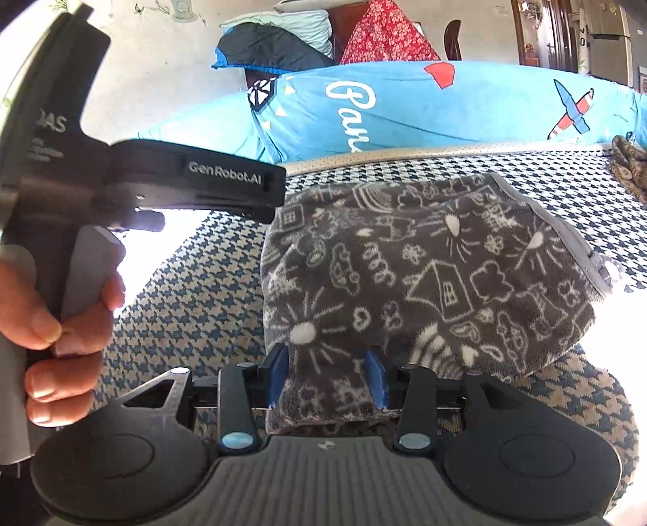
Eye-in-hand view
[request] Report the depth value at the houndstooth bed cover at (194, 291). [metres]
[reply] 0.329 m
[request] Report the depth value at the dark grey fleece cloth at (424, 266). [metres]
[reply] 0.173 m
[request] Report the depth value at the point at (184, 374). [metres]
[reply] 0.084 m
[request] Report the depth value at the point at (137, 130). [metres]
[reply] 0.944 m
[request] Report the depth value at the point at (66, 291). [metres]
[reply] 0.092 m
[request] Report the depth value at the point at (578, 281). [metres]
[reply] 0.138 m
